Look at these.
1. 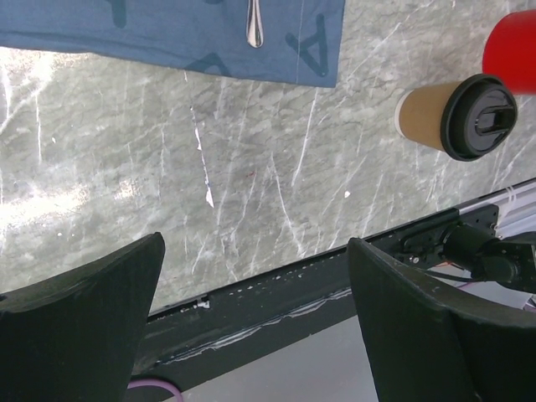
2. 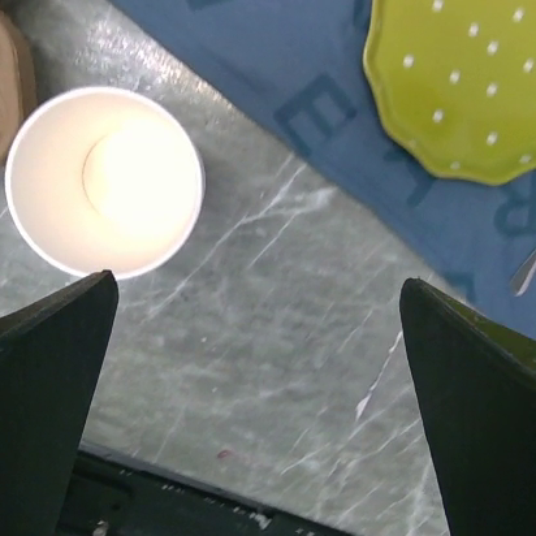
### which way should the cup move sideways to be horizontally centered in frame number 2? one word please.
right

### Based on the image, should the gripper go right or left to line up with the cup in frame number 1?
right

